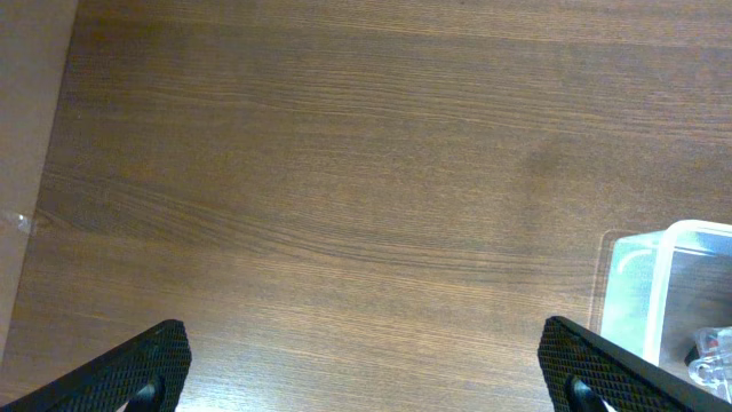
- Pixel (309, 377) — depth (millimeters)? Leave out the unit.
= 399
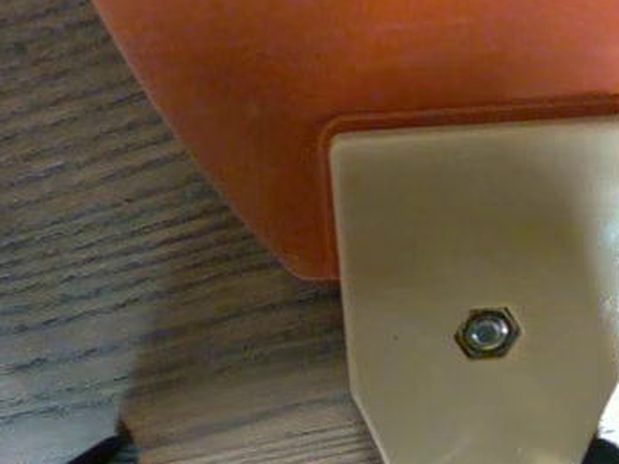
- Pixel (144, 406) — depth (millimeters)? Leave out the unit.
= 94
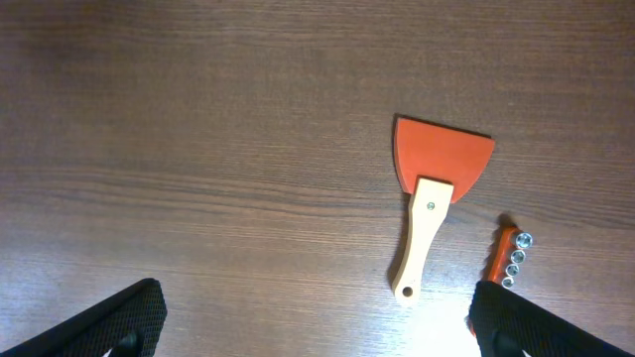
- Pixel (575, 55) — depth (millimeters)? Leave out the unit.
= 312
